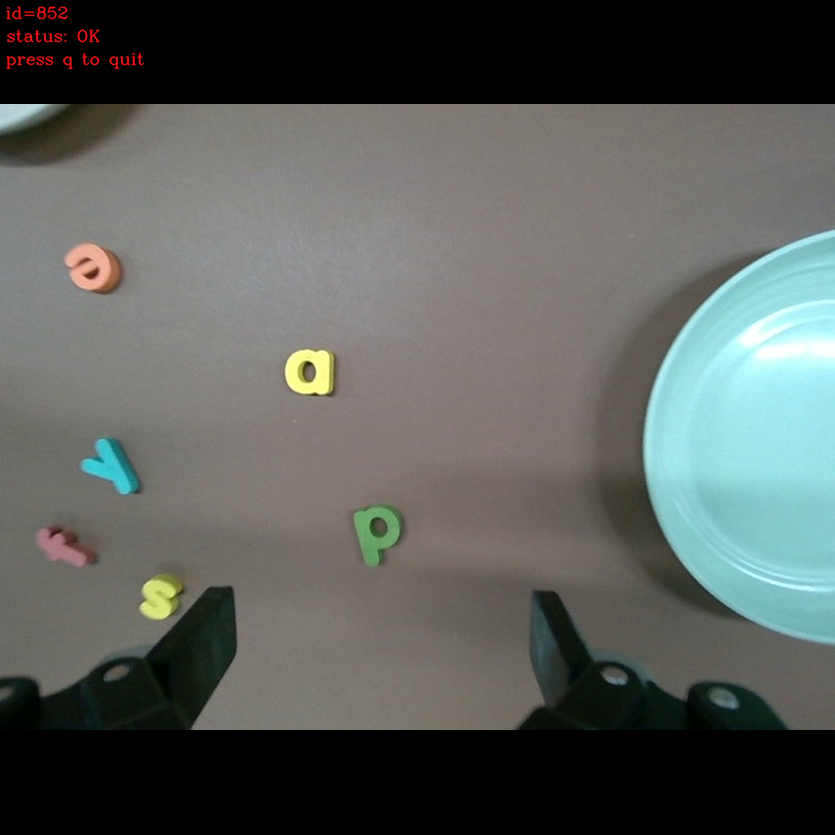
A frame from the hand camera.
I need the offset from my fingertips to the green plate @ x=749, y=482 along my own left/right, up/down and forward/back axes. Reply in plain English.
The green plate @ x=749, y=482 is 7.2 in right, 0.6 in up and 3.8 in forward.

